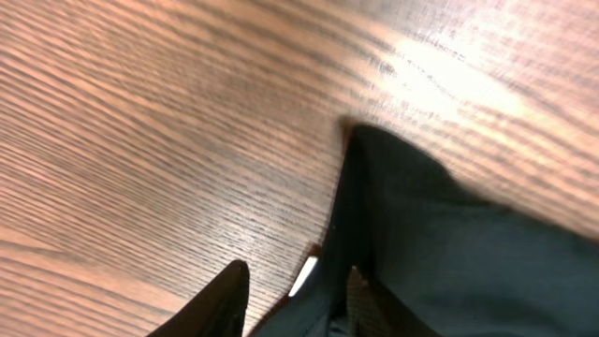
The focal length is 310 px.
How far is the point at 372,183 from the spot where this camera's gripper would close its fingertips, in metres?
0.060

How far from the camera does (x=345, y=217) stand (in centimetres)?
14.3

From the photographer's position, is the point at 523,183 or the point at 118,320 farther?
the point at 118,320

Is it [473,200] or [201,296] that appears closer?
[201,296]

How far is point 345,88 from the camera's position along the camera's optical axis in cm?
12.6

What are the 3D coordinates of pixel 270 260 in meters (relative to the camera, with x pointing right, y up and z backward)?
(-0.016, -0.046, -0.154)

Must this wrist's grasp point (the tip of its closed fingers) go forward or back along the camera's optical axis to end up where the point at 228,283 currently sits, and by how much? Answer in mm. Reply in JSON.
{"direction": "back", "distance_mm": 19}

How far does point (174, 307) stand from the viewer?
168 millimetres

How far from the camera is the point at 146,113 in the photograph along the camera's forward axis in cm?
13.7

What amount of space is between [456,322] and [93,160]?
20.0 cm

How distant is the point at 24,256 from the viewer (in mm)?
167

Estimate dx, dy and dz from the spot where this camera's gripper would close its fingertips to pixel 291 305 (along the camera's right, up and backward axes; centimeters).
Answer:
(-0.4, -3.8, -6.6)

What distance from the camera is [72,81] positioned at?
135 mm

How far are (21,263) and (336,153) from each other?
18.5cm

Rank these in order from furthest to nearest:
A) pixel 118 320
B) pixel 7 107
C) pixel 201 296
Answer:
pixel 118 320 → pixel 7 107 → pixel 201 296

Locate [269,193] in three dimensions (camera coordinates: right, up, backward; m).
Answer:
(-0.015, -0.011, -0.143)

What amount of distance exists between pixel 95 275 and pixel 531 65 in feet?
0.760

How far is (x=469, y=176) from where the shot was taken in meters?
0.132

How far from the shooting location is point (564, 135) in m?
0.124

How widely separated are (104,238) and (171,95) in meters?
0.087

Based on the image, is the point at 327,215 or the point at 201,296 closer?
the point at 201,296

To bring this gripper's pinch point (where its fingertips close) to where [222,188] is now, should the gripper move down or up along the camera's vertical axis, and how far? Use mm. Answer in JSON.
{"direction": "up", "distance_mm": 25}

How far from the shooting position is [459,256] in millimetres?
145

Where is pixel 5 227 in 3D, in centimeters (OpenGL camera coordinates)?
(-16.0, -3.2, -16.3)

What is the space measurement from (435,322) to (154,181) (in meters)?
0.159

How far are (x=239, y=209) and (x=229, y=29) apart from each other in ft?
0.261

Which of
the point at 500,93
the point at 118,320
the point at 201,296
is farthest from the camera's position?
the point at 118,320
